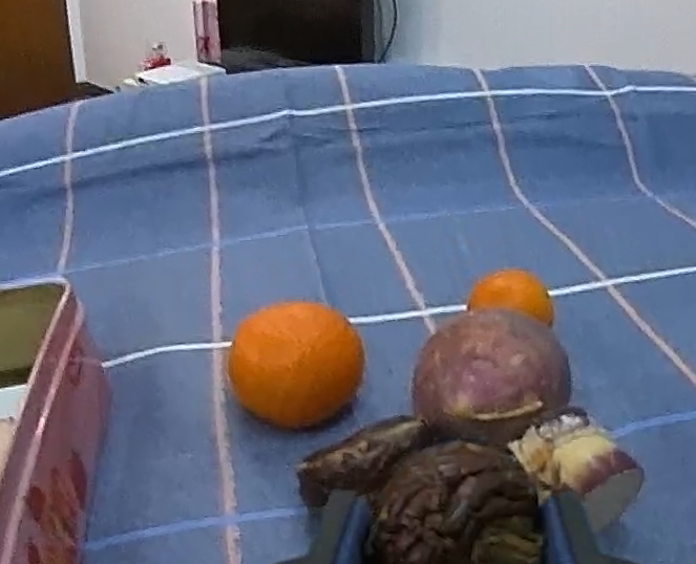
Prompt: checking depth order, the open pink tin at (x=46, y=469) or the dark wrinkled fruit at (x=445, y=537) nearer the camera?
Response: The dark wrinkled fruit

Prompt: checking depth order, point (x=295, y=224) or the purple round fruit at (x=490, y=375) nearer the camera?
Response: The purple round fruit at (x=490, y=375)

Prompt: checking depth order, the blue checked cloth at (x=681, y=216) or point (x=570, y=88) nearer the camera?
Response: The blue checked cloth at (x=681, y=216)

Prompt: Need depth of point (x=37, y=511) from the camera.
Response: 15.0 cm

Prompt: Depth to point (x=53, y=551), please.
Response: 15.3 cm

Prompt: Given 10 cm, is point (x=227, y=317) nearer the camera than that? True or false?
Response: False

